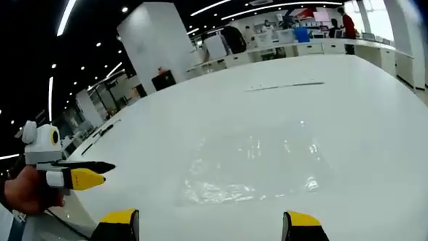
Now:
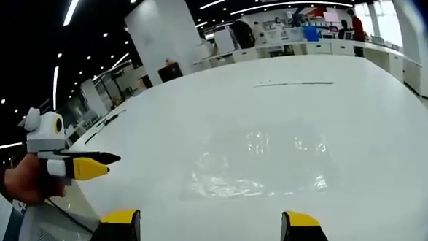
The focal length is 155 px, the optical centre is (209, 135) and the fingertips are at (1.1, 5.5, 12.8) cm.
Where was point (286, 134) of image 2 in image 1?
[278, 136]
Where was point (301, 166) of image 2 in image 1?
[293, 168]
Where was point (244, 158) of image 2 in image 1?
[237, 162]
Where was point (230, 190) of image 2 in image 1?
[222, 195]
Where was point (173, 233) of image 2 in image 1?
[170, 238]
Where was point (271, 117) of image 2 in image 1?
[263, 121]
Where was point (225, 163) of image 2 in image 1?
[218, 168]
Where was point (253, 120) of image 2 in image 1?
[245, 124]
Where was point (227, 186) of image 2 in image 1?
[219, 191]
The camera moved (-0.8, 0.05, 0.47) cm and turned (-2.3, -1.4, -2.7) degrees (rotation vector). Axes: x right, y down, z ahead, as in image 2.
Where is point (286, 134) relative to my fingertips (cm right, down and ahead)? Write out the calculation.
Same point in image 1: (278, 136)
Lens distortion: small
With the camera's turn undone = (278, 136) rotated by (2.3, 1.4, 2.7) degrees = (283, 133)
Parallax in x = 283 - 286 = -3 px, too small to triangulate
Depth ≈ 26.7 cm
Right of the camera ≈ 14.6 cm
Down from the camera ≈ -0.4 cm
Offset = (right, down, depth) - fingertips = (14.6, -0.4, 26.7) - (1.1, 5.5, 12.8) = (13.5, -5.9, 13.9) cm
Would closing now pinch that exact spot? no
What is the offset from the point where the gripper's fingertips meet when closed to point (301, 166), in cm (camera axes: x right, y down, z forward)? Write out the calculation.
Same point in image 1: (293, 168)
Lens distortion: too large to triangulate
Depth ≈ 19.6 cm
Right of the camera ≈ 13.5 cm
Down from the camera ≈ 4.5 cm
Offset = (right, down, depth) - fingertips = (13.5, 4.5, 19.6) - (1.1, 5.5, 12.8) = (12.4, -1.0, 6.8) cm
Would closing now pinch that exact spot? no
